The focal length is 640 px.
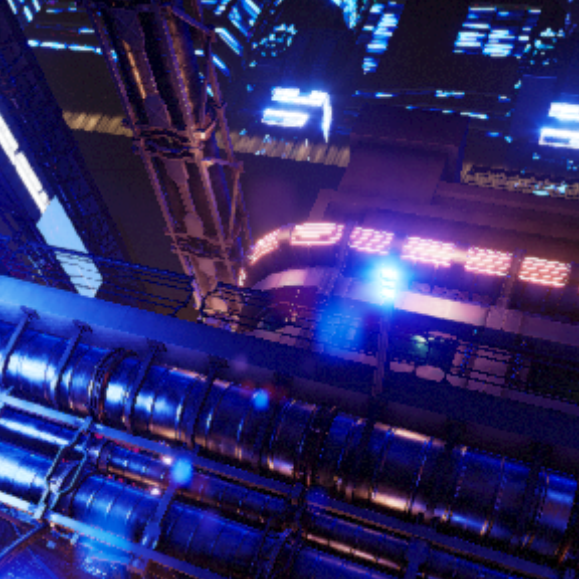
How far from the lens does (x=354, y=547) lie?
12.6 meters

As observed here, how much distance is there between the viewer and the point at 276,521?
1307cm

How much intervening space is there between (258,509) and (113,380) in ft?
14.0

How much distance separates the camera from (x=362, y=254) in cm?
2116

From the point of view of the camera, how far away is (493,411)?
40.0 feet

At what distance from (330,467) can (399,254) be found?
9.67m

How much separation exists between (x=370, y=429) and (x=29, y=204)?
5544cm

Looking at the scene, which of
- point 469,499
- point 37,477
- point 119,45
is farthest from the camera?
point 119,45

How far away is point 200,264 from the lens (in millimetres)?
27245

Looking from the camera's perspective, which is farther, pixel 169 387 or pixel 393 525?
pixel 169 387

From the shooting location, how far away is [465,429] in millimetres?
12258

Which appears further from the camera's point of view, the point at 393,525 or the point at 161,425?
the point at 161,425

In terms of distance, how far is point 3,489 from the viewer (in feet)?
44.2

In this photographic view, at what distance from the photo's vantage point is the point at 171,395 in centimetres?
1349

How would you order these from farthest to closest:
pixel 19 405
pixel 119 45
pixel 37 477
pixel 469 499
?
pixel 119 45
pixel 19 405
pixel 37 477
pixel 469 499

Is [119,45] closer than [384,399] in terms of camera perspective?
No

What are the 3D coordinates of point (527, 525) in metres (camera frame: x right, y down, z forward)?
(4.24, 4.24, 11.29)

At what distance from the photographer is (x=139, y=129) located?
22.6 metres

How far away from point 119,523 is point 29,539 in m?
2.51

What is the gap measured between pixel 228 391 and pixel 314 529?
345cm

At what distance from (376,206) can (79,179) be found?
48.1 meters

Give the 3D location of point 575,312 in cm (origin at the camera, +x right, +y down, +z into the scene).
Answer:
(814, 87, 1966)

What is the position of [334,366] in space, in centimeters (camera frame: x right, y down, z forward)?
(89, 163, 1314)
